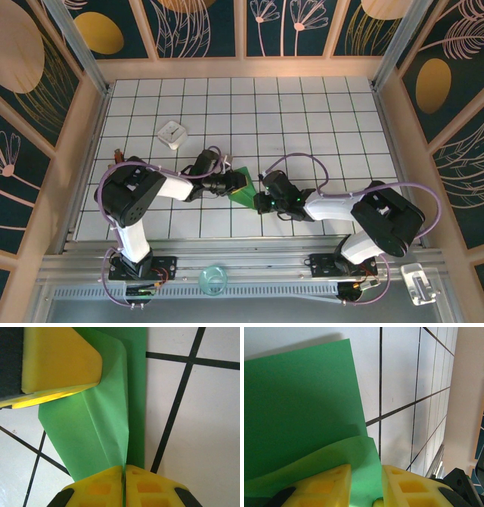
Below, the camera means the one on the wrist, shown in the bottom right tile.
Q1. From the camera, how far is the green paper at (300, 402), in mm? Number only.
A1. 66

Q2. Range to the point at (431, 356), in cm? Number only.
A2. 25.4

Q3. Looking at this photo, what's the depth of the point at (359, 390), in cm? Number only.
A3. 9.8

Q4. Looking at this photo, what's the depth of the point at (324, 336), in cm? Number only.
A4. 7.4

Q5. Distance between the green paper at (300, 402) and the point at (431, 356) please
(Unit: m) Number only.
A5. 0.259

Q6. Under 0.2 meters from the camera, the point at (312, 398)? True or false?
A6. true

